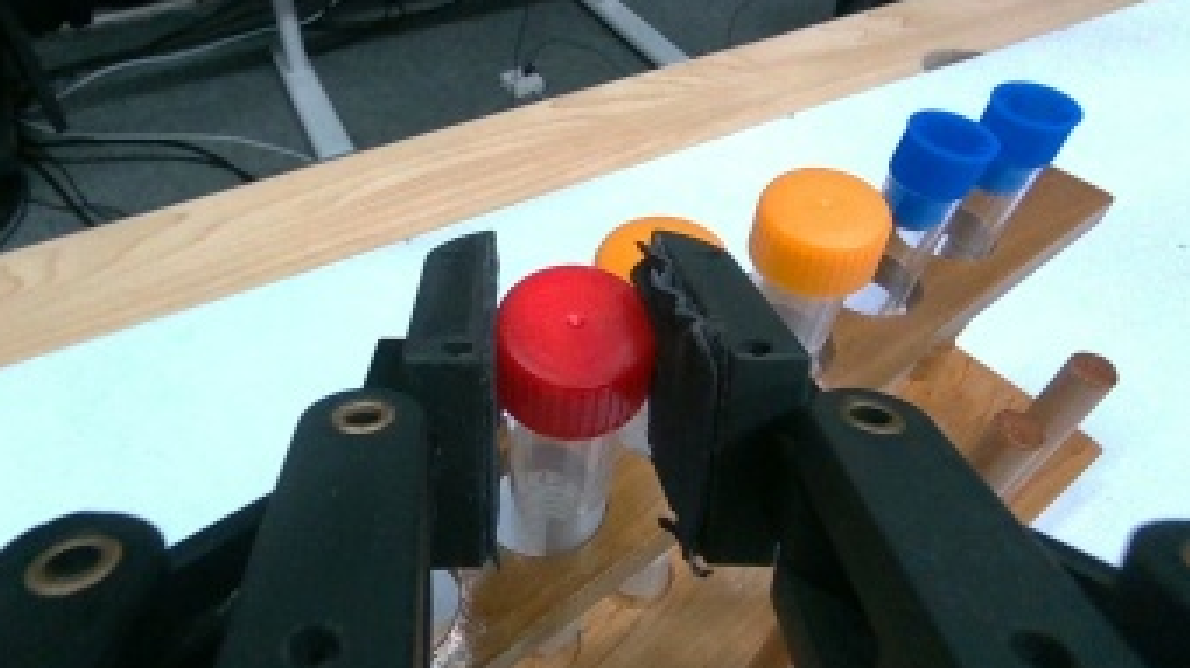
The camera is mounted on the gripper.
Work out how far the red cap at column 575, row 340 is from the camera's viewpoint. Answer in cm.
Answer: 9.1 cm.
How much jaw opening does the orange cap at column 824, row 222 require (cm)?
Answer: 2.0 cm.
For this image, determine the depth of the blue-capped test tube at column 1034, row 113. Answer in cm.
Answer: 14.8 cm.
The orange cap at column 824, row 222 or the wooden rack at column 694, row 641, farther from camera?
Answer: The wooden rack.
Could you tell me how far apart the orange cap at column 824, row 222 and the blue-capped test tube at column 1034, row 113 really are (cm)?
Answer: 6.5 cm.
